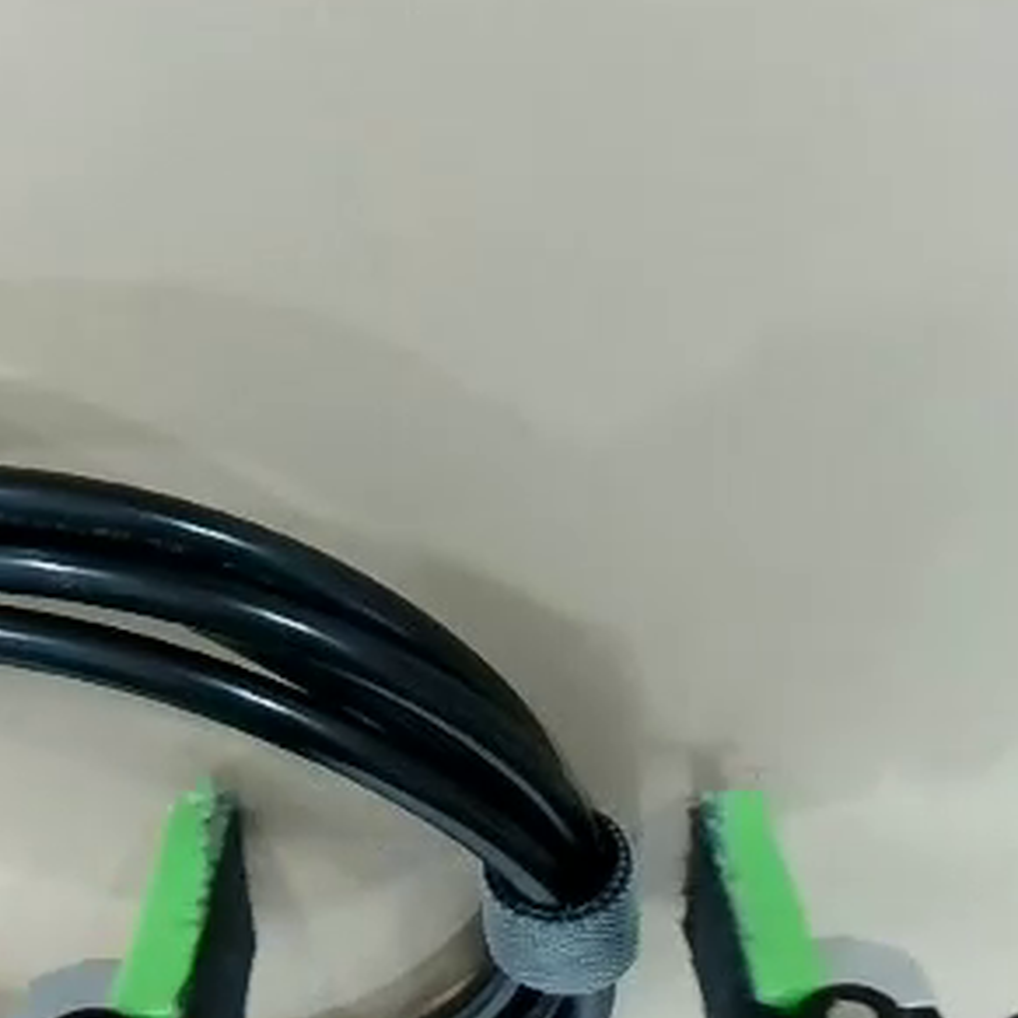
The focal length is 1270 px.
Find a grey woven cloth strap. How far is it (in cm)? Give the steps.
Pixel: (561, 935)
Endpoints: (487, 948), (638, 902)
Apparent size = √((638 − 487)² + (948 − 902)²) = 158 px
Real size ≈ 1.8 cm
Distance from the camera = focal length × real size ÷ apparent size = 1270 × 1.8 ÷ 158 = 14.5 cm
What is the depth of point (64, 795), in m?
0.153
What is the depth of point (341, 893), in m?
0.158
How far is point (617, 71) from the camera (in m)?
0.126
